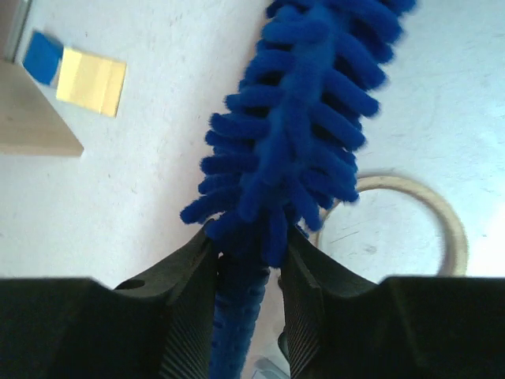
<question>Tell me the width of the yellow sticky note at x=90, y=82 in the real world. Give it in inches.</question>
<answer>2.0 in</answer>
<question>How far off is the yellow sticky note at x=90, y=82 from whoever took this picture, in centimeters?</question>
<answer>29.8 cm</answer>
